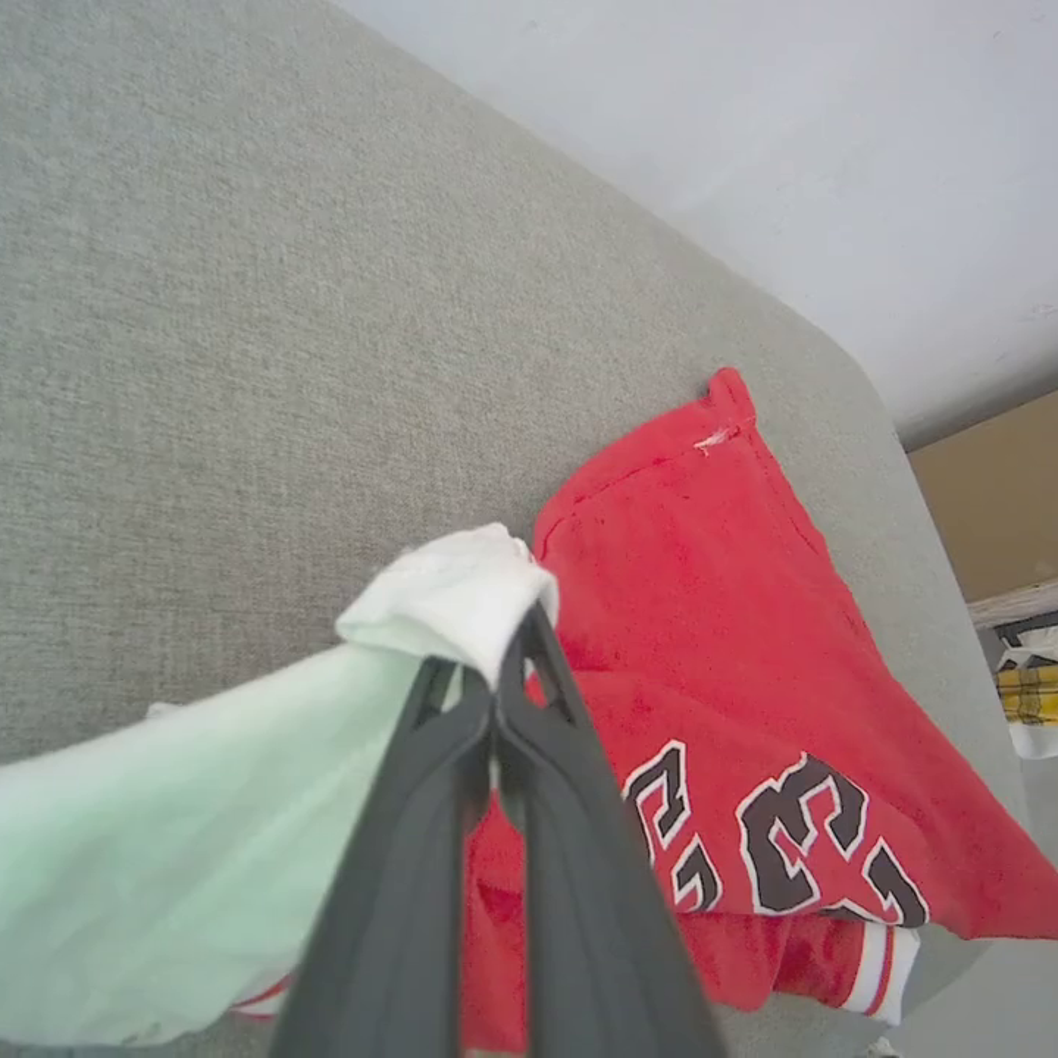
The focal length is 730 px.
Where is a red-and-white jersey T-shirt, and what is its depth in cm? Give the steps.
Pixel: (833, 835)
Edges: (572, 477), (914, 947)
Size in the image = √((914 - 572)² + (947 - 477)²) = 581 px
Physical size ≈ 22.3 cm
Distance from the camera = focal length · physical size / size in the image = 730 · 22.3 / 581 = 28.0 cm
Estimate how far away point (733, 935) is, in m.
0.224
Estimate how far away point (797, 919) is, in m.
0.247
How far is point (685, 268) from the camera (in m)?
0.445
